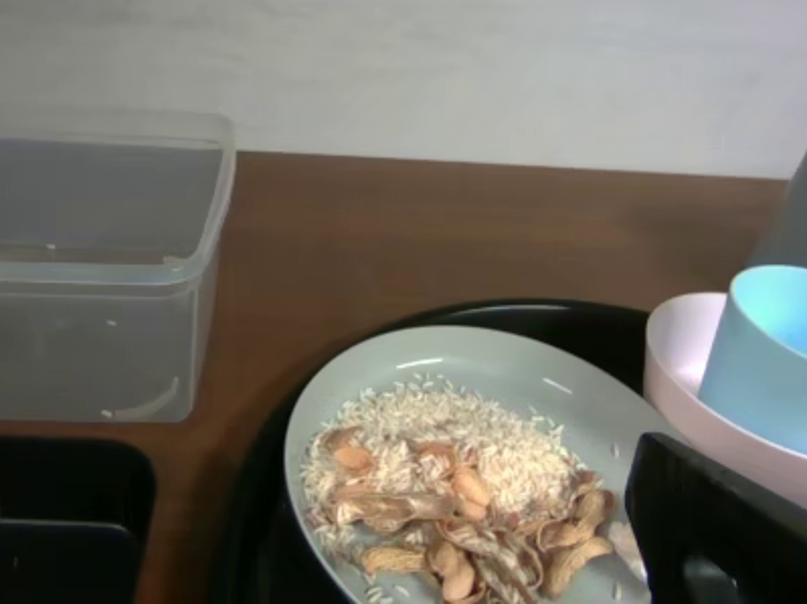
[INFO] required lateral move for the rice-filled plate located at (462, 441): right
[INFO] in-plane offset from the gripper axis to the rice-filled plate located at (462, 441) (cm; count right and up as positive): 6, -13
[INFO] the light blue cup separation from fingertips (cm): 26
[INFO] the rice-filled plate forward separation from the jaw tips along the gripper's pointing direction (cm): 15
